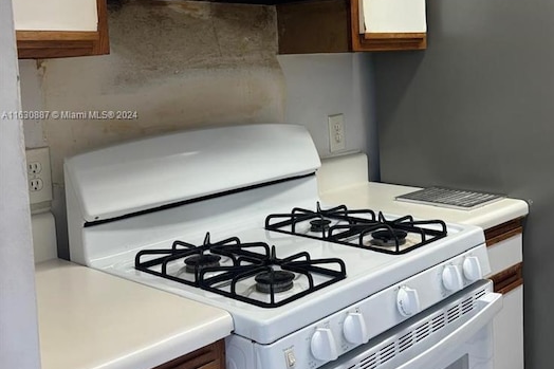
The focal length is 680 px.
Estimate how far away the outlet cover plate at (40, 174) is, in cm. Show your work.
Opposite edges: (37, 148), (42, 206)
Physical size ≈ 13.8 cm
Size in the image = √((42 - 37)² + (206 - 148)²) = 58 px
Distance = focal length · physical size / size in the image = 680 · 13.8 / 58 = 161.8 cm
